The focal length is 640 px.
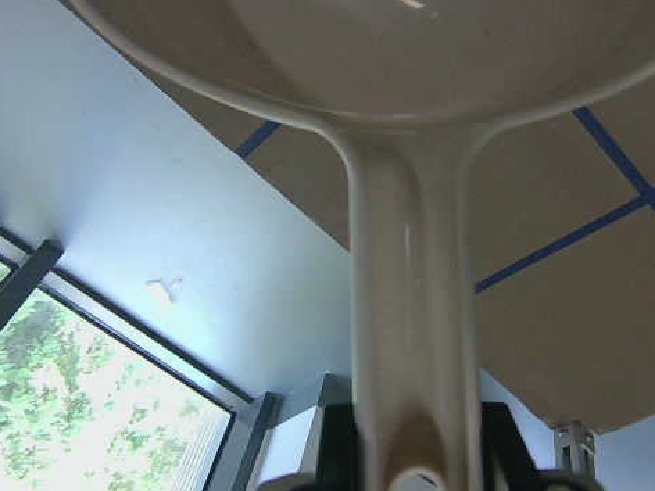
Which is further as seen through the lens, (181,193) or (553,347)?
(181,193)

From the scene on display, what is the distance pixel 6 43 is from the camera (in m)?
1.424

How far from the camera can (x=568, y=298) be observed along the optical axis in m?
0.558

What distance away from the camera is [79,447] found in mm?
1889

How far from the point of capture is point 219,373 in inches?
82.47

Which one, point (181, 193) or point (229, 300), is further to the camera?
point (229, 300)

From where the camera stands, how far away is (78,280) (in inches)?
75.93

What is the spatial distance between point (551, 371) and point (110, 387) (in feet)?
5.416

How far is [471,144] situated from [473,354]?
0.167 feet

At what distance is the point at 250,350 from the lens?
1.985 metres

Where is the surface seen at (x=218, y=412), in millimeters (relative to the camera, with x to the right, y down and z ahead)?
(-363, 559, 2212)

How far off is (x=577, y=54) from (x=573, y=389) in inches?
19.62

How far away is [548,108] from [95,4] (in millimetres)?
122

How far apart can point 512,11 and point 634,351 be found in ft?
1.513

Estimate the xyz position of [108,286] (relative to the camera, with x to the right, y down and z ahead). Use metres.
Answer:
(-0.634, 0.118, 1.920)

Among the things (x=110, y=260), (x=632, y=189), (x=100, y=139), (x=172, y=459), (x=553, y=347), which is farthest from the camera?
(x=172, y=459)

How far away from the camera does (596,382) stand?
0.618 m

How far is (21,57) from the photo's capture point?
143.9 cm

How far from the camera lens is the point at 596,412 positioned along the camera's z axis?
25.47 inches

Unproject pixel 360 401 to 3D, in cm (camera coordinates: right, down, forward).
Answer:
(0.7, 3.5, 14.7)

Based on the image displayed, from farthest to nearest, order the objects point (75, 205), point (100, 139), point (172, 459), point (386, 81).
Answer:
point (172, 459), point (75, 205), point (100, 139), point (386, 81)

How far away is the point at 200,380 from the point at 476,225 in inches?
67.58

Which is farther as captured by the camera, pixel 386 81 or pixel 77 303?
pixel 77 303
